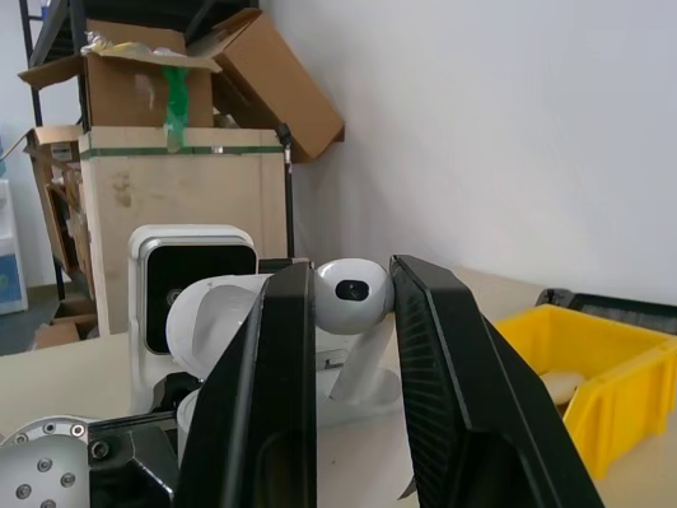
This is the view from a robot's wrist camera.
From where this photo was taken, how far away is the earbud at (350, 294)? Measure in meters. Reply in plain English.
=> The earbud at (350, 294) sits about 0.10 meters away.
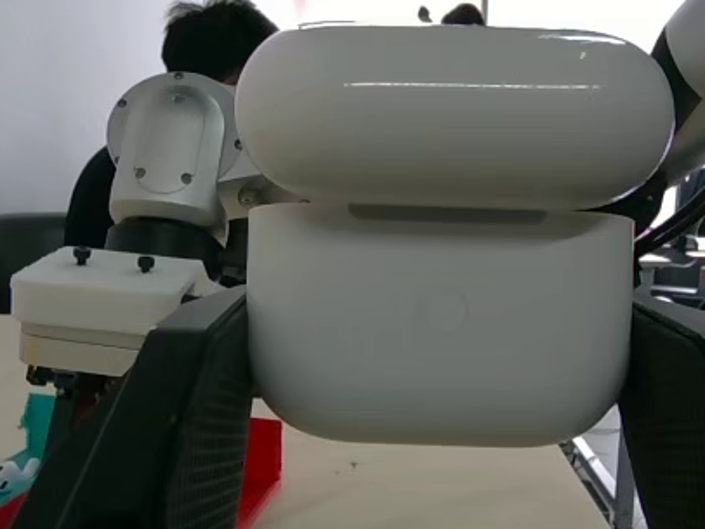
From where this photo was taken, how far away is the white case at (448, 198)? Measure in meters. Reply in plain English.
=> The white case at (448, 198) sits about 0.08 meters away.
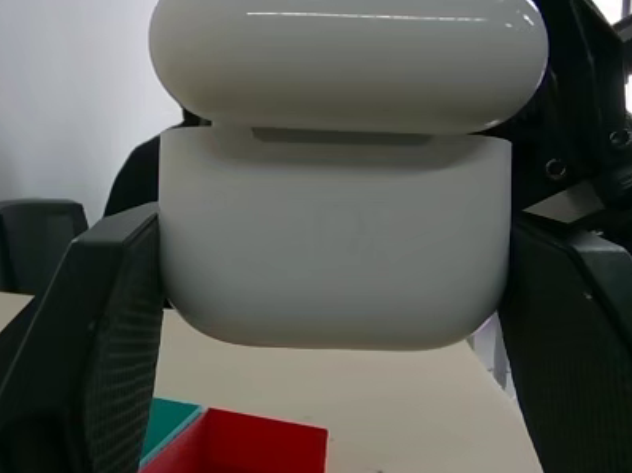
From where this photo was taken, how far away is the small glossy white flip-lid case at (339, 176)? Measure in meters. Reply in plain English.
=> The small glossy white flip-lid case at (339, 176) sits about 0.09 meters away.
